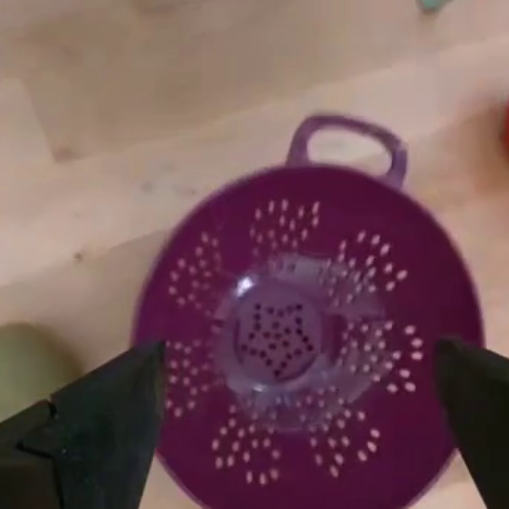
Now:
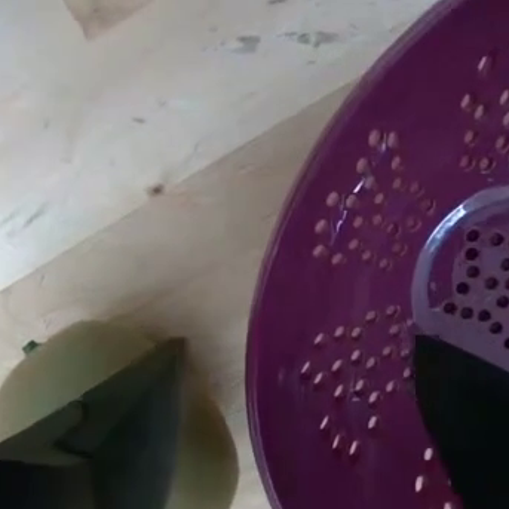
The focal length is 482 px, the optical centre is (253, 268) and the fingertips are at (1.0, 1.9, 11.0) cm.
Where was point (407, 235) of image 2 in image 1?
[218, 299]
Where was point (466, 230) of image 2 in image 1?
[254, 302]
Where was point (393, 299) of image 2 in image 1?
[212, 336]
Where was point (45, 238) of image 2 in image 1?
out of view
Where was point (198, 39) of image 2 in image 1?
[121, 179]
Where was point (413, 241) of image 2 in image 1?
[221, 303]
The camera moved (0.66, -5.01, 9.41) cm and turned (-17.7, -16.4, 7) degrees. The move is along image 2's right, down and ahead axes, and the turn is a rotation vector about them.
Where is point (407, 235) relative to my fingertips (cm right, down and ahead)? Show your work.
In image 1: (218, 299)
Lens distortion: small
With the camera's turn undone = (218, 299) rotated by (17.7, 16.4, -7) degrees = (354, 141)
Parallax in y = 141 - 235 = -94 px
Pixels from centre = 141 - 268 = -127 px
Depth = (focal length * move down - pixels from centre * move ahead) / parallax = (482 * (-5.01) - (-127) * 9.41) / (-94) = (-2414.82 - (-1195.07)) / (-94) = -1219.75 / (-94) = 13.0 cm
Right of the camera = (x - centre x) * depth / focal length = (407 - 253) * 13.0 / 482 = 4.2 cm
Down from the camera = (y - centre y) * depth / focal length = (235 - 268) * 13.0 / 482 = -0.9 cm
From the fingertips = (right, down, depth) - fingertips = (4.2, -0.9, 13.0) - (1.0, 1.9, 11.0) = (3.2, -2.8, 2.0) cm
Between the fingers? no
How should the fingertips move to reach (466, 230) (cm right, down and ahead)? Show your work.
In image 1: (254, 302)
Lens distortion: small
With the camera's turn undone = (254, 302) rotated by (17.7, 16.4, -7) degrees = (394, 139)
Parallax in y = 139 - 230 = -91 px
Pixels from centre = 139 - 268 = -129 px
Depth = (focal length * move down - pixels from centre * move ahead) / parallax = (482 * (-5.01) - (-129) * 9.41) / (-91) = (-2414.82 - (-1213.89)) / (-91) = -1200.93 / (-91) = 13.2 cm
Right of the camera = (x - centre x) * depth / focal length = (466 - 253) * 13.2 / 482 = 5.8 cm
Down from the camera = (y - centre y) * depth / focal length = (230 - 268) * 13.2 / 482 = -1.0 cm
From the fingertips = (right, down, depth) - fingertips = (5.8, -1.0, 13.2) - (1.0, 1.9, 11.0) = (4.8, -2.9, 2.2) cm
Between the fingers? no
